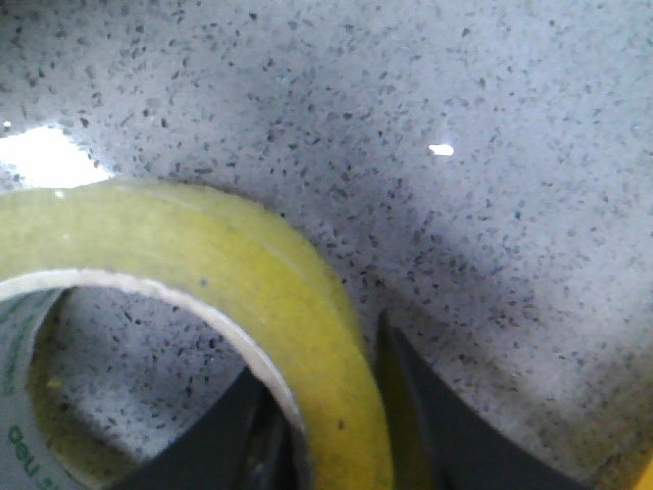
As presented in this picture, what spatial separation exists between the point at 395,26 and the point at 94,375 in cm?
13.8

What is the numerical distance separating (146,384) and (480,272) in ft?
0.37

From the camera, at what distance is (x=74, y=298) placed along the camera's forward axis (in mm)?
144

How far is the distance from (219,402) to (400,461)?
0.03 m

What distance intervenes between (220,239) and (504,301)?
119mm

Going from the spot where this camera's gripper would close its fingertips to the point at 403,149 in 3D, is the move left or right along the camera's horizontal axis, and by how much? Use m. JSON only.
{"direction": "right", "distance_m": 0.022}

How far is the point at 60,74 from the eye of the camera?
0.461 ft

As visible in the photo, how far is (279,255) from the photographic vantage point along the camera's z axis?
0.09 metres

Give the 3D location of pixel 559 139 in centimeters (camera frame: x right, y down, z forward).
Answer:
(7.8, -3.1, 16.8)

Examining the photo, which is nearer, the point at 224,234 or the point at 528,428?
the point at 224,234

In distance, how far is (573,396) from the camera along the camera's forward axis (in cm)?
17.9

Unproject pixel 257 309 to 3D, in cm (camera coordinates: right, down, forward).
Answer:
(-1.1, 1.3, 8.5)

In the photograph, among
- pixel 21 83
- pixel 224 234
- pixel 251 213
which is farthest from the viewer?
pixel 21 83

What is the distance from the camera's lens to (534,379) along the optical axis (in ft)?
0.57

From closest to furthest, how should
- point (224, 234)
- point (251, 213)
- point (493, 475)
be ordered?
point (493, 475)
point (224, 234)
point (251, 213)

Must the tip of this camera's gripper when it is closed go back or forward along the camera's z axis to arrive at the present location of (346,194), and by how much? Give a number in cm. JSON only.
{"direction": "forward", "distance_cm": 4.1}

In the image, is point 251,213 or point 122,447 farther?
point 122,447

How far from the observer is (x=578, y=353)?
6.98 inches

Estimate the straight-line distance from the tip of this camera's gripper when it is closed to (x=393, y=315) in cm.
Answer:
5.2

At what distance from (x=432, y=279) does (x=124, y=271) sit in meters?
0.11

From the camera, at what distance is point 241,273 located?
84 millimetres

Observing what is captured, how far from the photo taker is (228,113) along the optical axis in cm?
14.9

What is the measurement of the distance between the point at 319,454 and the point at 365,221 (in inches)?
3.34

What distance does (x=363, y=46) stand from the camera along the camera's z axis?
0.505 ft

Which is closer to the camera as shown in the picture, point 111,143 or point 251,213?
point 251,213

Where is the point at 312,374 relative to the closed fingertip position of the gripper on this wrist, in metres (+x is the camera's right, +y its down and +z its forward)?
(-0.005, -0.008, -0.030)

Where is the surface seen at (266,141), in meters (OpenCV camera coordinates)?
(-0.017, -0.028, 0.152)
